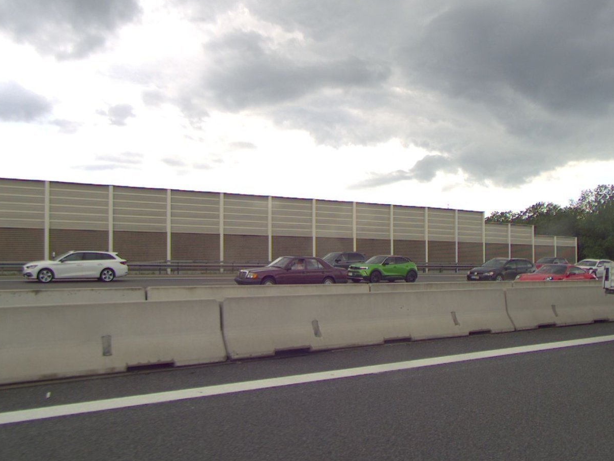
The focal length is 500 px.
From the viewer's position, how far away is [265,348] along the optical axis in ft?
22.4

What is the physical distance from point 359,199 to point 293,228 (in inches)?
277

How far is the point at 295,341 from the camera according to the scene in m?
7.16

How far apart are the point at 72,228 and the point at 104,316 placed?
1178 inches

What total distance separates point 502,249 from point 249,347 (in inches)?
2022

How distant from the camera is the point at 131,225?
1367 inches

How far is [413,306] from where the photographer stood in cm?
866

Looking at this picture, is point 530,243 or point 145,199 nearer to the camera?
point 145,199

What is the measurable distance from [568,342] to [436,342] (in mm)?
1848

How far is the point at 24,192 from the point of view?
31.6m

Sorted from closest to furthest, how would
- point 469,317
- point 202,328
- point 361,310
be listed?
point 202,328, point 361,310, point 469,317

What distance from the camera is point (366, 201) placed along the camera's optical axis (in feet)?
146

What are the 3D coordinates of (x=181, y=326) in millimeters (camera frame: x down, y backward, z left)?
(1200, -6437, 1641)

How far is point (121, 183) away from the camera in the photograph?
34544mm

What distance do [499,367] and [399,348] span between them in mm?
1444

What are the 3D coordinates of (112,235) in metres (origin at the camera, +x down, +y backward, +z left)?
(0.33, -33.95, 13.41)

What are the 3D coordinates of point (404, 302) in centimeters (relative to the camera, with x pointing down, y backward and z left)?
(117, -858, -165)

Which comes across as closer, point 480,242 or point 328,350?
point 328,350

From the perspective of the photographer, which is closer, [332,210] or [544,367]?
[544,367]

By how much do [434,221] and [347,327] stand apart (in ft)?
138

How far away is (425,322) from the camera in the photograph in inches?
341

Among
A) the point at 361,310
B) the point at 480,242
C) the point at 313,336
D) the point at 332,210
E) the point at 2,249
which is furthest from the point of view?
the point at 480,242

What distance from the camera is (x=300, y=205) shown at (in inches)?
1628
